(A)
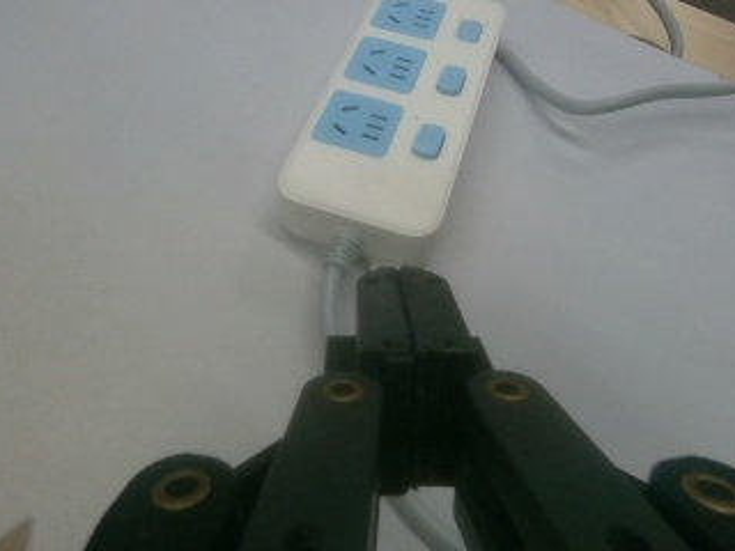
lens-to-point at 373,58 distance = 246 millimeters
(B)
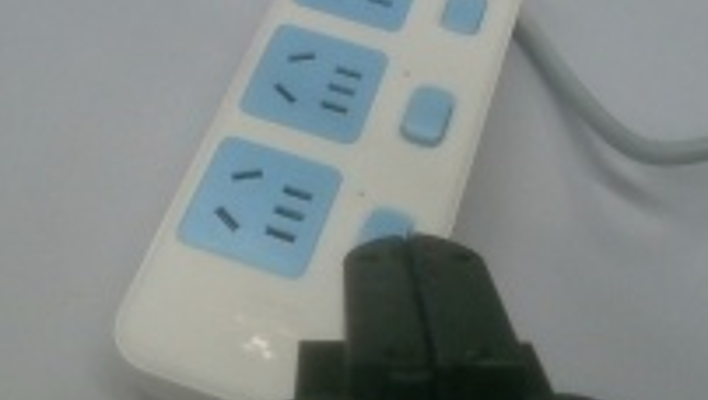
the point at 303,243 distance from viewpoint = 193 millimeters
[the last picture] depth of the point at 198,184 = 200 millimeters
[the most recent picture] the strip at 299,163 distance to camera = 204 millimeters
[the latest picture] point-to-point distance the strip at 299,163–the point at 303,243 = 24 millimeters
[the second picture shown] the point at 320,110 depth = 214 millimeters
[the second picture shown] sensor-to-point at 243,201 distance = 197 millimeters
